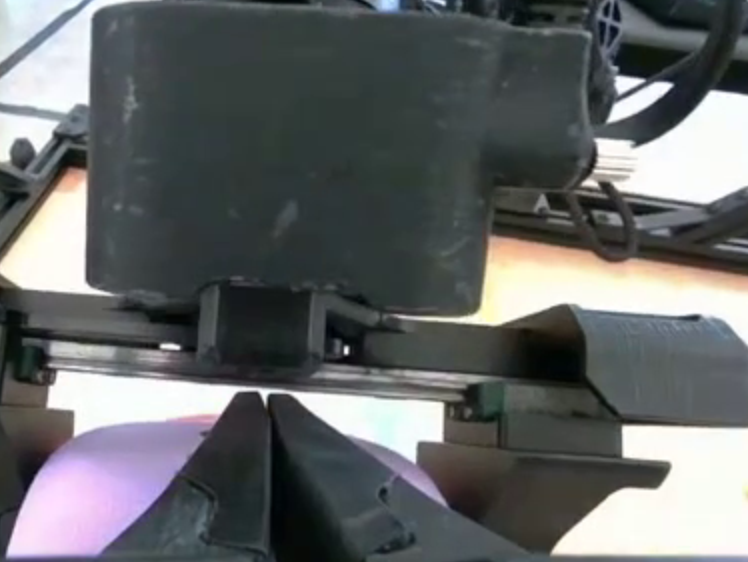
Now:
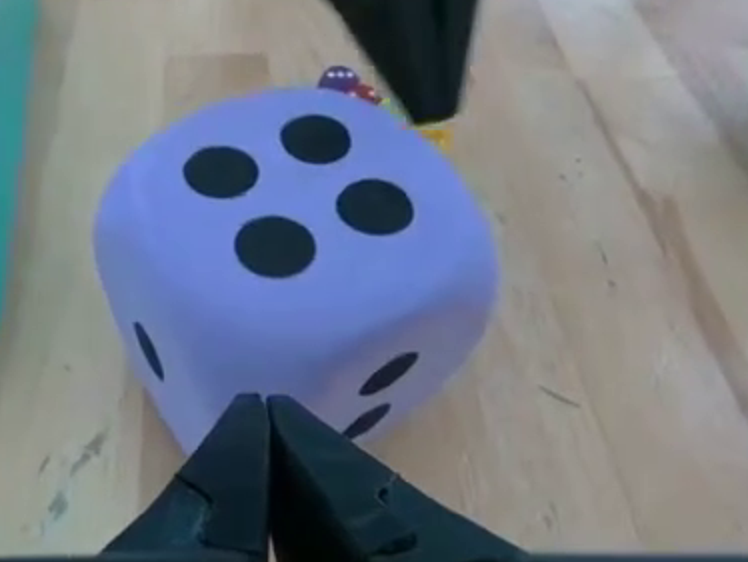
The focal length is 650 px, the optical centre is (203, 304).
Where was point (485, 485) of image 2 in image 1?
out of view
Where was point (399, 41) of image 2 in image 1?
moved
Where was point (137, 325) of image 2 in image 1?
out of view
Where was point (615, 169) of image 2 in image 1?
out of view
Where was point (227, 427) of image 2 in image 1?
on the gripper
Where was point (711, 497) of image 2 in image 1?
out of view
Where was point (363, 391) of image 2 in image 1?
out of view
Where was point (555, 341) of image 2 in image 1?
out of view
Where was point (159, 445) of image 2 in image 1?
out of view
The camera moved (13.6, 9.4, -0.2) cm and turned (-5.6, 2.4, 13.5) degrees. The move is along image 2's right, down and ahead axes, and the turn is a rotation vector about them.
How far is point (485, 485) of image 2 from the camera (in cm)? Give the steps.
In image 1: out of view, so can't triangulate
Depth ≈ 19.0 cm
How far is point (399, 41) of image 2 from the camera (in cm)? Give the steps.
In image 1: it moved, so can't triangulate
Depth ≈ 16.8 cm
